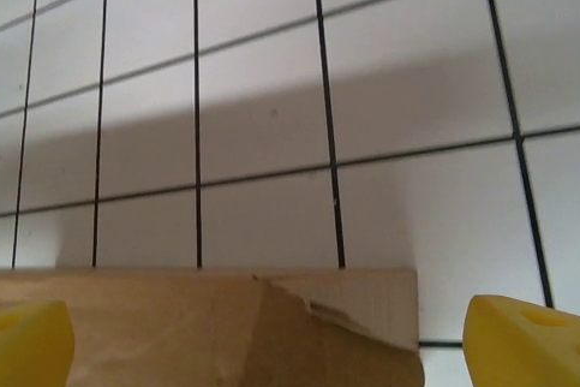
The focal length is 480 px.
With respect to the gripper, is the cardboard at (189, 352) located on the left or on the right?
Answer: left
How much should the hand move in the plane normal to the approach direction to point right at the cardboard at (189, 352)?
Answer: left by 0.7 inches, down by 1.0 inches
